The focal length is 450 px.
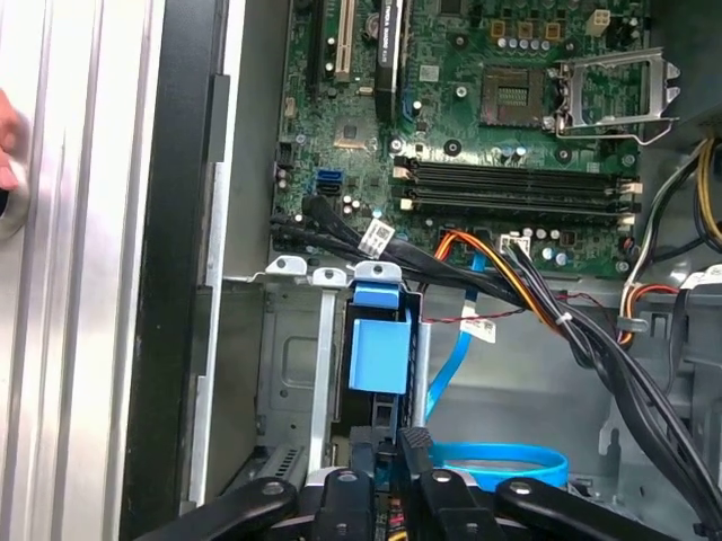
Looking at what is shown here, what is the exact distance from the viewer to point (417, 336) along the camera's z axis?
176mm

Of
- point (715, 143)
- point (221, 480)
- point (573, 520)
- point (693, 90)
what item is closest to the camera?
point (573, 520)

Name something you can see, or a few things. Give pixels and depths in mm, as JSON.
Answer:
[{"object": "motherboard", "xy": [474, 123], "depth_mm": 306}]

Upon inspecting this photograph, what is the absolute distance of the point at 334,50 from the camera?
0.30 m

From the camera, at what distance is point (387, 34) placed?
0.24 metres

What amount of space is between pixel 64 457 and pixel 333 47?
1.178 ft

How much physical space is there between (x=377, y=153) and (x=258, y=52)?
0.10m

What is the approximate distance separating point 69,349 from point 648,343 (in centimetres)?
39.7

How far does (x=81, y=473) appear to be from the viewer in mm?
333

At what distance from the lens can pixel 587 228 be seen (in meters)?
0.30

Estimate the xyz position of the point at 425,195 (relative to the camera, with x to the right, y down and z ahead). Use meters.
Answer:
(0.045, -0.053, 0.298)

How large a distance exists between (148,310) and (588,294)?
27.7 centimetres

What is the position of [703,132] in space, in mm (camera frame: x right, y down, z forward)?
(216, -90, 278)

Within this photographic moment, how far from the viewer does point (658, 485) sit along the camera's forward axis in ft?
0.86

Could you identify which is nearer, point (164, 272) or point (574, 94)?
point (164, 272)

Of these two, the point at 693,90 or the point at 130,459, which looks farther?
the point at 693,90

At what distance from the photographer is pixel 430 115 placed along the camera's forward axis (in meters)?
0.31

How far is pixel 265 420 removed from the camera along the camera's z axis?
0.32 metres
